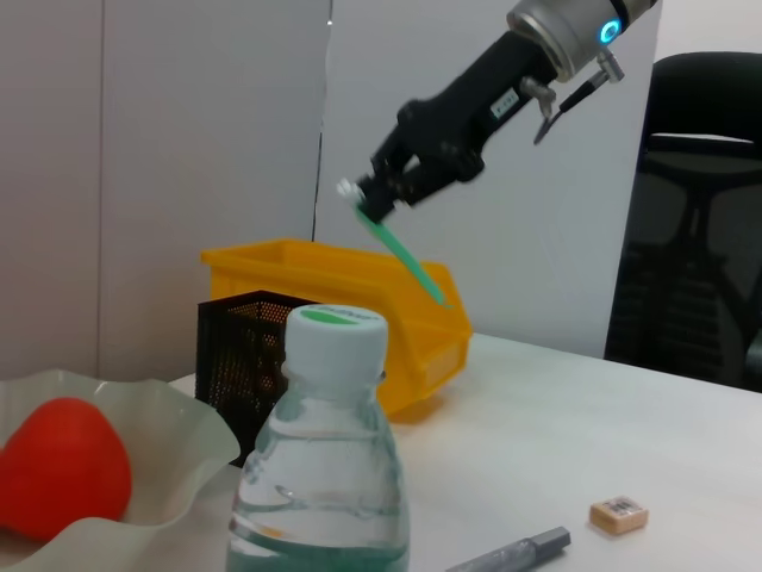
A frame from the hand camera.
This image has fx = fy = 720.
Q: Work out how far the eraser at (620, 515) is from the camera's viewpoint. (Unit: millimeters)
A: About 461 mm.
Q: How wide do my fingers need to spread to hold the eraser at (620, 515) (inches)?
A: About 0.9 in.
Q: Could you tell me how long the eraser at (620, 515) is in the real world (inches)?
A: About 1.3 in.
